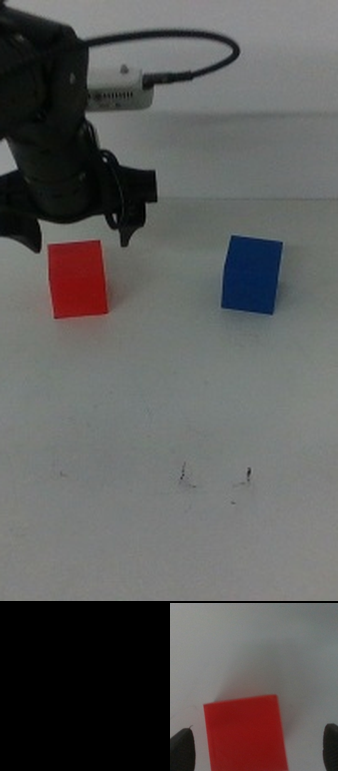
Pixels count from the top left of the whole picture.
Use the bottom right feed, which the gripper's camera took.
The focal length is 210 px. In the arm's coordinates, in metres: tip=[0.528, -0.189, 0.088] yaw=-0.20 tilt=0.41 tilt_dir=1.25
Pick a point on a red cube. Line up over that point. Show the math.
Red cube: pixel (244, 731)
Spot straight below the gripper: (258, 729)
Offset right in the image ≈ -0.009 m
Offset up in the image ≈ -0.001 m
Image right, in the arm's axes = (cos(yaw), sin(yaw)) = (cos(-0.20), sin(-0.20)) = (0.980, -0.199)
Image up, in the arm's axes = (-sin(yaw), cos(yaw)) = (0.199, 0.980)
Move = offset right * image right + offset up * image up = -0.009 * (0.980, -0.199) + (-0.001) * (0.199, 0.980) = (-0.009, 0.001) m
Goal = tip + move = (0.528, -0.189) + (-0.009, 0.001) = (0.519, -0.188) m
Distance to move = sqrt((-0.009)^2 + 0.001^2) = 0.009 m
Lined up before moving (within 0.02 m)? 0.009 < 0.02, so yes
